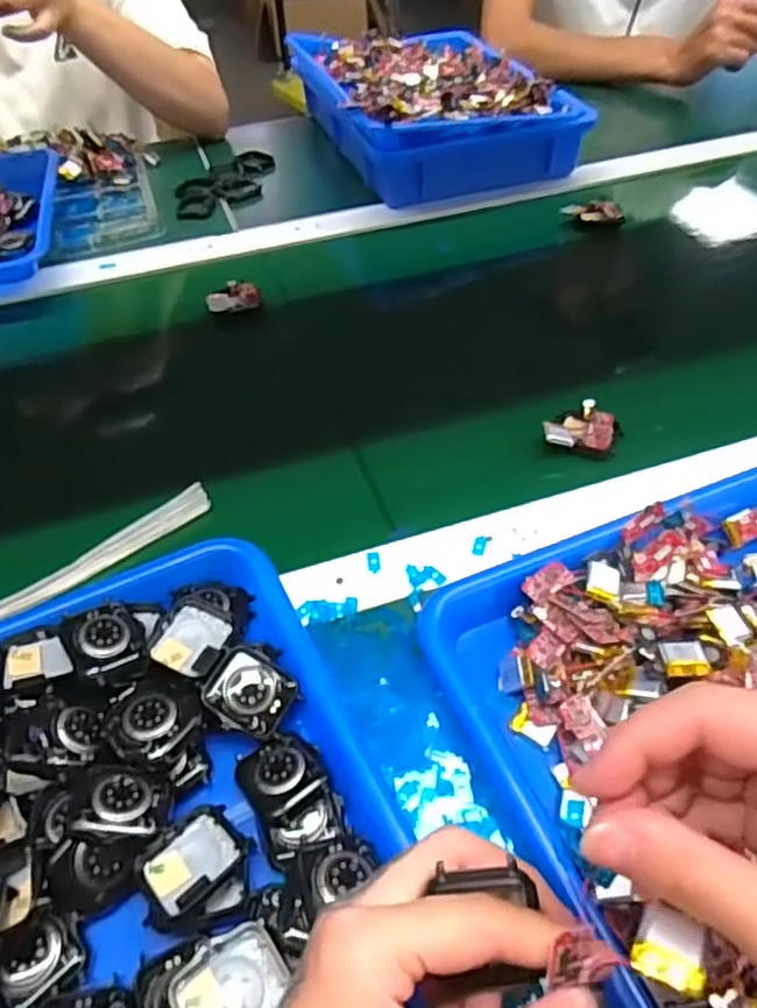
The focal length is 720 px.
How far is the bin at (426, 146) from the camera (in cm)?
84.0
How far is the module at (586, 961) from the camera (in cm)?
21.5
